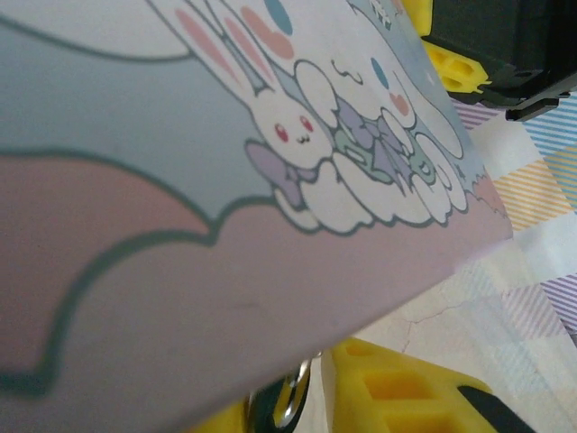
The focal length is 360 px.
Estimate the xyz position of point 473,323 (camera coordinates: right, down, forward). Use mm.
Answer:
(141, 78, 259)

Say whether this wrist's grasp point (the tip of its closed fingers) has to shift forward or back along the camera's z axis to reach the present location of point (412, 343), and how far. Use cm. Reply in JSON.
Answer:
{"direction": "forward", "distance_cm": 9.3}

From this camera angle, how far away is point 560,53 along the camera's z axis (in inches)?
5.23

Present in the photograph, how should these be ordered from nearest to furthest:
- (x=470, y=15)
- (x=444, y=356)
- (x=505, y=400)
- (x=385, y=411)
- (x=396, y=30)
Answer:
1. (x=385, y=411)
2. (x=396, y=30)
3. (x=470, y=15)
4. (x=444, y=356)
5. (x=505, y=400)

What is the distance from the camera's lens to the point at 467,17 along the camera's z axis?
13.5 cm

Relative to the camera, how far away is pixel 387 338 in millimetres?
171

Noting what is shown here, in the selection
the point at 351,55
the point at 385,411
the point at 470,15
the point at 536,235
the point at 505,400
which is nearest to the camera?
the point at 385,411

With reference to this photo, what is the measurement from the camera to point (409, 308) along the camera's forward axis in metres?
0.200

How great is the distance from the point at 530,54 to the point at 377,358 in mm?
136

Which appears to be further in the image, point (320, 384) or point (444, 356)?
point (444, 356)

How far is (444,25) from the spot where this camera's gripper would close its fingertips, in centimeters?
13.2

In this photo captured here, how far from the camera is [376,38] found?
0.314 feet

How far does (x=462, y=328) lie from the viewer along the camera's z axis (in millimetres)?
240

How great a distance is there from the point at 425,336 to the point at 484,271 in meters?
0.173

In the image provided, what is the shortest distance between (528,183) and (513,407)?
0.403 meters

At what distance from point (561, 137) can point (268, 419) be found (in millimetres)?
599

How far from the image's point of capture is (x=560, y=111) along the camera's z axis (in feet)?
1.628

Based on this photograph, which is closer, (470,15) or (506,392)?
(470,15)

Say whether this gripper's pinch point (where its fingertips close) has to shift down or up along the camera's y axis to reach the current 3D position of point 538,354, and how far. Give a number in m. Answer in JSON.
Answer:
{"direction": "down", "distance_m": 0.099}

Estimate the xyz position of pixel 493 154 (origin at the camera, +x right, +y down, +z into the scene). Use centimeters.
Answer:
(33.1, -9.9, 55.3)

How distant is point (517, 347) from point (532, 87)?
0.824 ft

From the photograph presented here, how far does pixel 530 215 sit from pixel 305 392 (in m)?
0.583

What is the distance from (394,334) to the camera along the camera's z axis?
0.178 m

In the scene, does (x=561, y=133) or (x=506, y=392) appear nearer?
(x=506, y=392)

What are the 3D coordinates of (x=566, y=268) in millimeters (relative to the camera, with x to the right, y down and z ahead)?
(428, 76, 529)

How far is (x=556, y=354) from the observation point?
39.2cm

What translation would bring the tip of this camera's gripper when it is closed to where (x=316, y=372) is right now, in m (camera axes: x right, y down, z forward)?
(0.012, 0.022, 0.038)
